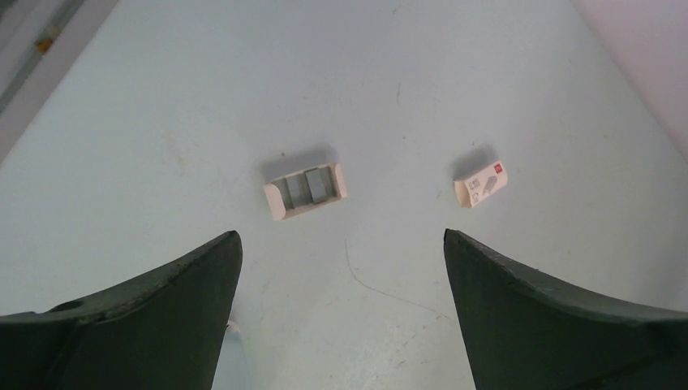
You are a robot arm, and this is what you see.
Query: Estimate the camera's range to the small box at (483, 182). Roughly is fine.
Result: Around 346 mm
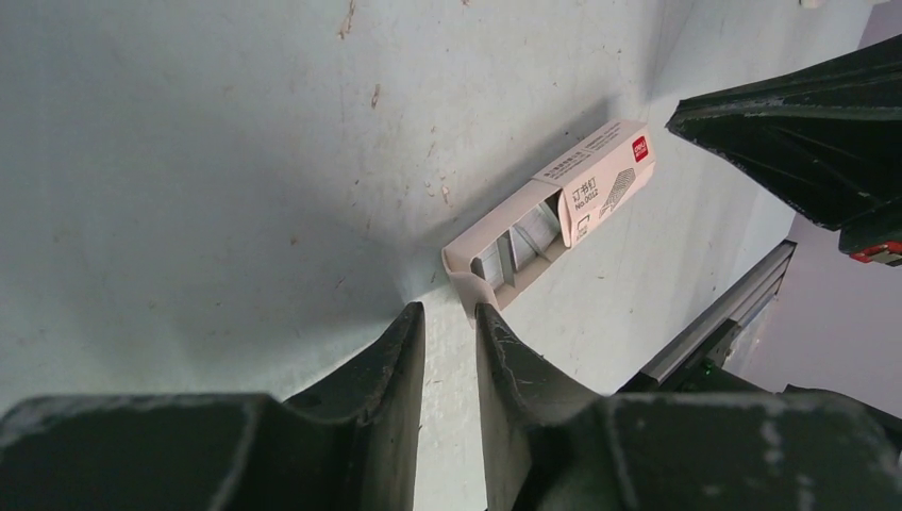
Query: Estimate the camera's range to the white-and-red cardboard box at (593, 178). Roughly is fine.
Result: Around 168 mm
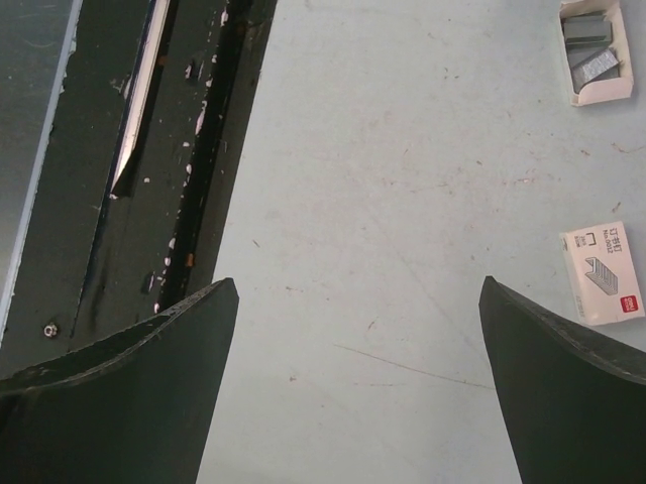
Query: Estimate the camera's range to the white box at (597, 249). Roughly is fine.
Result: Around 240 mm
